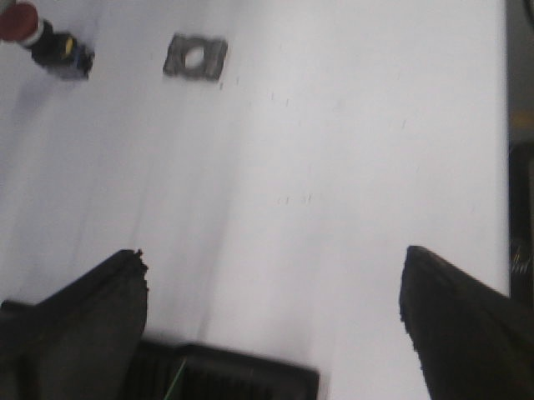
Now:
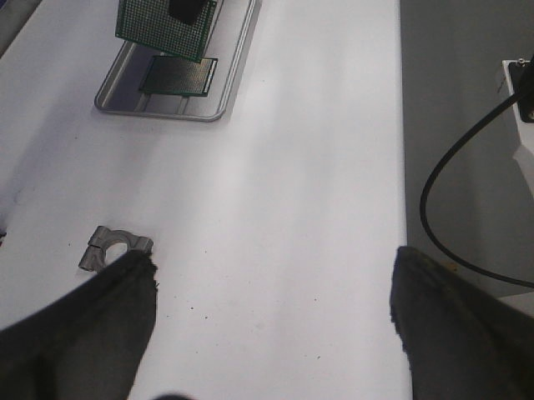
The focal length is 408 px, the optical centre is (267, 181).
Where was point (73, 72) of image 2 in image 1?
out of view
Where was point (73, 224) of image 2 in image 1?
[152, 38]
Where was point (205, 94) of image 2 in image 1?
out of view
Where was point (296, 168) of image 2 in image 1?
out of view
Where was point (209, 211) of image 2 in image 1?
[280, 6]
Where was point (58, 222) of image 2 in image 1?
[138, 38]
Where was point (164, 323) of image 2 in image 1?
[248, 114]
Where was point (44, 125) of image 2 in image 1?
out of view
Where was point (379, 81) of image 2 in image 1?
out of view
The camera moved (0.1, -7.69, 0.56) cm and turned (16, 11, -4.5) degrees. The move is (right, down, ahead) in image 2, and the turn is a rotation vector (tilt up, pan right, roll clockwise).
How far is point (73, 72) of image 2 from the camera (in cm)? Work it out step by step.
Match in image 1: out of view, so can't triangulate
Depth by eye ≈ 48.8 cm
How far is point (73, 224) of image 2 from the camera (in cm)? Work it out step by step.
Match in image 1: (152, 38)
Lens distortion: small
Without the rotation = (152, 38) rotated by (-16, -11, 4.5) degrees = (79, 140)
Shift in y = 140 - 224 = -84 px
Pixels from centre = 140 - 181 = -41 px
Depth = (focal length * move down - pixels from centre * move ahead) / shift = (408 * (-7.69) - (-41) * 0.56) / (-84) = (-3137.52 - (-22.96)) / (-84) = -3114.56 / (-84) = 37.1 cm
